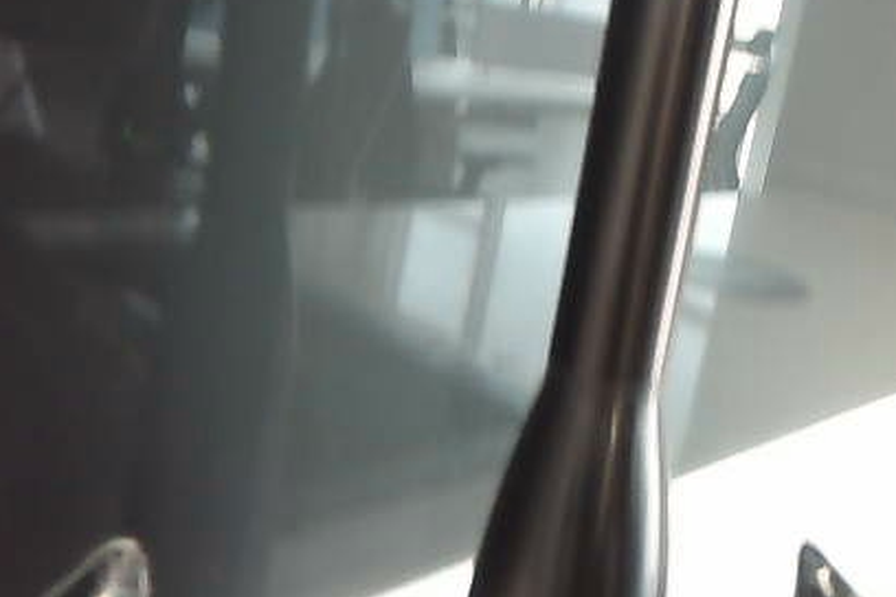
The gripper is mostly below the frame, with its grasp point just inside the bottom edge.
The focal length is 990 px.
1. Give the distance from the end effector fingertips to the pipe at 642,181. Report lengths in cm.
About 10.2 centimeters.
